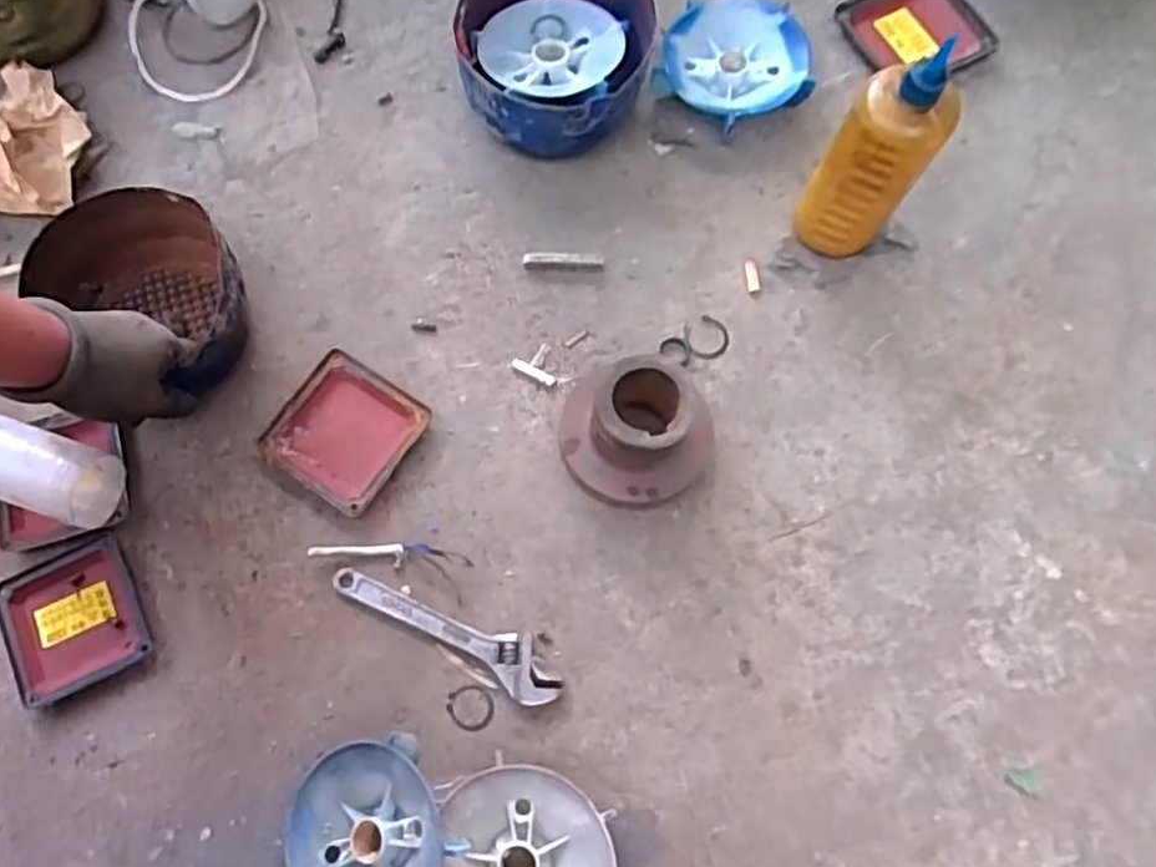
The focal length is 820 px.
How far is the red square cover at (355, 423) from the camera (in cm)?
68.7
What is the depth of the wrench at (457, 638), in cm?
63.2
